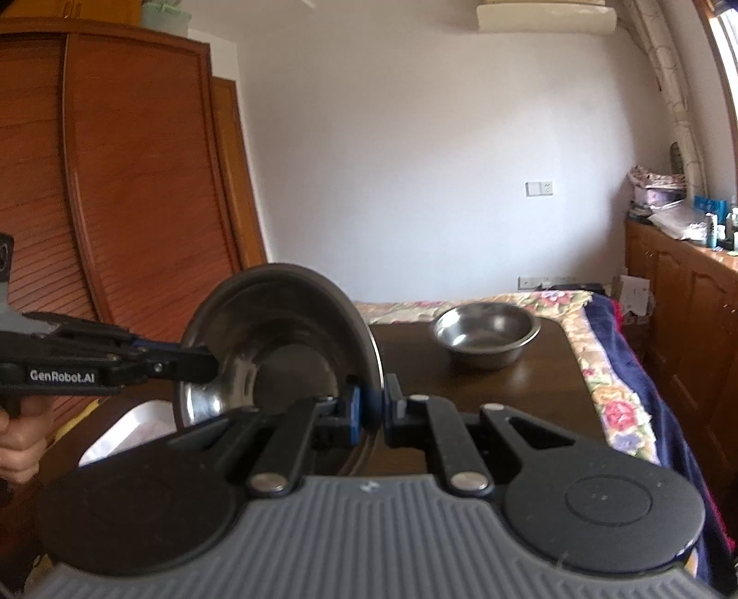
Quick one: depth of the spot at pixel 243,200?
approximately 211.0 cm
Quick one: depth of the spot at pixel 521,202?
approximately 181.4 cm
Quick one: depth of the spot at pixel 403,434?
approximately 9.1 cm
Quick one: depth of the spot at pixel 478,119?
approximately 170.4 cm
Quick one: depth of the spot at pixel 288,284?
approximately 15.0 cm
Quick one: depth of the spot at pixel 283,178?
approximately 218.6 cm
